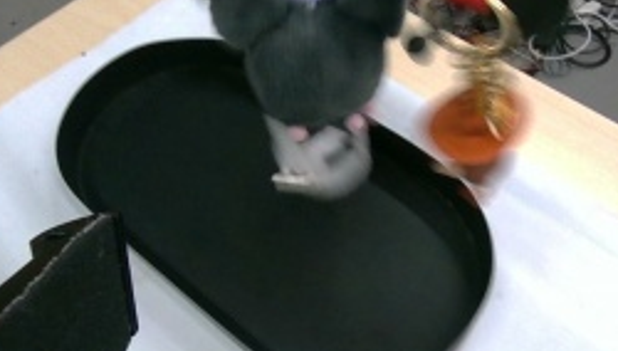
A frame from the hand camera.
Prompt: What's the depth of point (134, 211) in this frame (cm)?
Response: about 35 cm

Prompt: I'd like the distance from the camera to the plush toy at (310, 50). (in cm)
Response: about 23 cm

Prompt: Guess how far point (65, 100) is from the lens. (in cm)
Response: about 41 cm

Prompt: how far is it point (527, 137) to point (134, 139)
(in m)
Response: about 0.28 m

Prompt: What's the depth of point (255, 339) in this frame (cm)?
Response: about 29 cm

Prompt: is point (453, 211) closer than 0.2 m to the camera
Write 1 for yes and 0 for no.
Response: 0

